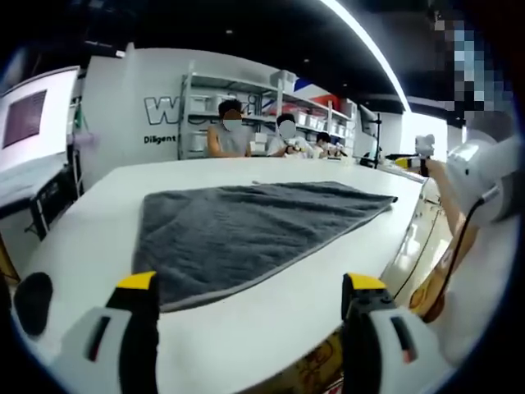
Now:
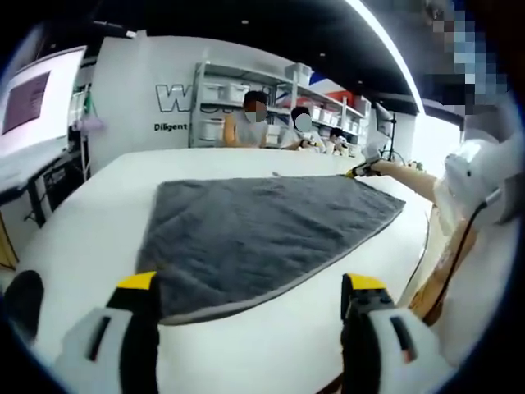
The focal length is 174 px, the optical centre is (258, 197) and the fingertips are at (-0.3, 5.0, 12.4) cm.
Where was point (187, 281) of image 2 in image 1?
[176, 276]
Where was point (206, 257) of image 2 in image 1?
[191, 256]
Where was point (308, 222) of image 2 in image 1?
[283, 223]
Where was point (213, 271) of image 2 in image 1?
[198, 267]
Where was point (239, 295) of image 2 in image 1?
[221, 285]
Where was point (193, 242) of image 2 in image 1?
[179, 245]
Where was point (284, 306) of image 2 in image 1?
[259, 293]
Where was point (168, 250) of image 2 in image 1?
[159, 254]
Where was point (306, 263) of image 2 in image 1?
[279, 257]
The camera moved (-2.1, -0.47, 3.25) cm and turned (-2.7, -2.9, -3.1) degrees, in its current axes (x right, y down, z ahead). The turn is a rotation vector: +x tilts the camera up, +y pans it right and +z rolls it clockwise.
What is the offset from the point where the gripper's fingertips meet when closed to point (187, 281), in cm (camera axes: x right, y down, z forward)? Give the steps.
Same point in image 1: (176, 276)
Lens distortion: noticeable, but triangulation still works here
With the camera's turn undone = (176, 276) rotated by (2.7, 2.9, 3.1) degrees = (184, 261)
Shift in y = 261 - 281 = -20 px
Pixels from centre = 261 - 197 = 64 px
Depth = (focal length · move down - pixels from centre · move ahead) / shift = (174 · (-0.47) - 64 · 3.25) / (-20) = (-81.78 - 208) / (-20) = -289.78 / (-20) = 14.5 cm
Right of the camera ≈ -7.0 cm
Down from the camera ≈ 8.2 cm
From the fingertips = (right, down, depth) - fingertips = (-7.0, 8.2, 14.5) - (-0.3, 5.0, 12.4) = (-6.7, 3.2, 2.1) cm
If I closed now, would that point be between the fingertips? no
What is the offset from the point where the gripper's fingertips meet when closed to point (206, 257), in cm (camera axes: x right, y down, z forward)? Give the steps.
Same point in image 1: (191, 256)
Lens distortion: too large to triangulate
Depth ≈ 17.5 cm
Right of the camera ≈ -5.7 cm
Down from the camera ≈ 6.5 cm
From the fingertips = (right, down, depth) - fingertips = (-5.7, 6.5, 17.5) - (-0.3, 5.0, 12.4) = (-5.4, 1.5, 5.1) cm
If I closed now, would that point be between the fingertips? no
